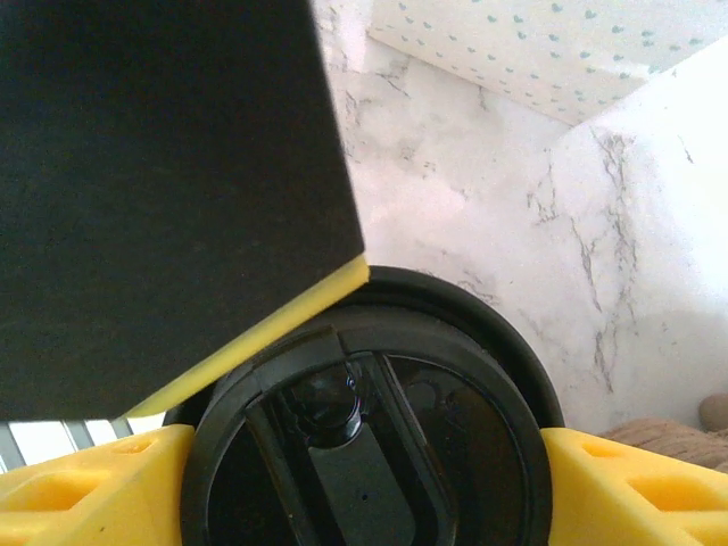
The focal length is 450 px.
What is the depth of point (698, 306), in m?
0.220
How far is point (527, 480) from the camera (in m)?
0.082
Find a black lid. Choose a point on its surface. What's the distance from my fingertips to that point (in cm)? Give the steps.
Where the fingertips would meet: at (366, 447), depth ≈ 9.3 cm
Black lid: at (375, 429), depth ≈ 7.9 cm
Ahead = object depth - fingertip depth = 7.9 - 9.3 = -1.4 cm
Right of the fingertips ≈ 0.2 cm
Down from the fingertips ≈ -0.8 cm
Distance = √(ahead² + right² + down²) = √((-1.4)² + 0.2² + (-0.8)²) = 1.6 cm
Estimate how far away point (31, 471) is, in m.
0.071
